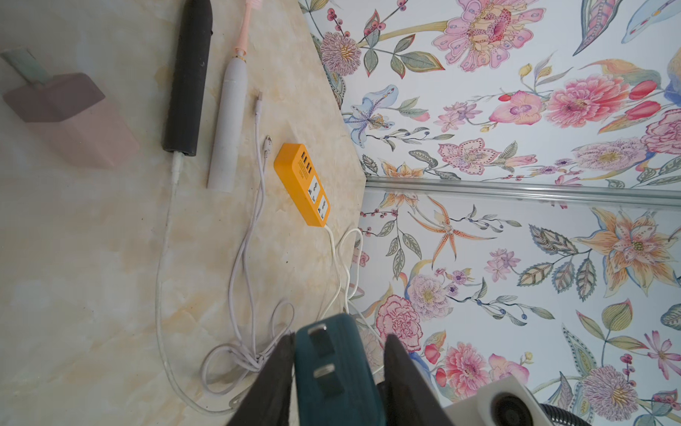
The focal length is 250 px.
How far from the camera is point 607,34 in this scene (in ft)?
1.22

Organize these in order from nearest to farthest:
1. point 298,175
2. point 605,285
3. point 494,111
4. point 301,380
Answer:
point 301,380 < point 298,175 < point 494,111 < point 605,285

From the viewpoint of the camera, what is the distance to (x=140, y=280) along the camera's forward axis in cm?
21.0

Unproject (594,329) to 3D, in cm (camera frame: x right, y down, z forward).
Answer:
(61.4, 26.3, 62.4)

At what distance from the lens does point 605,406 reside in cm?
57.4

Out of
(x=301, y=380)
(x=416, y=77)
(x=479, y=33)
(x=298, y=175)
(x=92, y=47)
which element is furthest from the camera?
(x=416, y=77)

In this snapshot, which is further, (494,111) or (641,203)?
(641,203)

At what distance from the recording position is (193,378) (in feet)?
0.88

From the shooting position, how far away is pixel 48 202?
0.510 ft

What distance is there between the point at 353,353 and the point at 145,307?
0.710 feet

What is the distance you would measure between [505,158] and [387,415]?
0.76 meters

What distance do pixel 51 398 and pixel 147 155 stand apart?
6.41 inches

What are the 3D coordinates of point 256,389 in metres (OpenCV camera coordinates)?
(-0.023, 0.045, 0.071)

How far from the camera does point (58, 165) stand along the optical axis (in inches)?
6.21

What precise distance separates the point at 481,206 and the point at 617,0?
534mm

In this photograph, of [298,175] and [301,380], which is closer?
[301,380]

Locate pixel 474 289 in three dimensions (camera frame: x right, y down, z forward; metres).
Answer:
(0.379, 0.201, 0.726)

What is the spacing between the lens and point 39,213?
153 mm

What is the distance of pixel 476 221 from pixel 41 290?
34.47 inches

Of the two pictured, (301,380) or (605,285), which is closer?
(301,380)

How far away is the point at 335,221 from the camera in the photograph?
0.62 meters

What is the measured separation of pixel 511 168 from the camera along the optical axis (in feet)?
2.32

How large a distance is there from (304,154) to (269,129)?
0.06 m
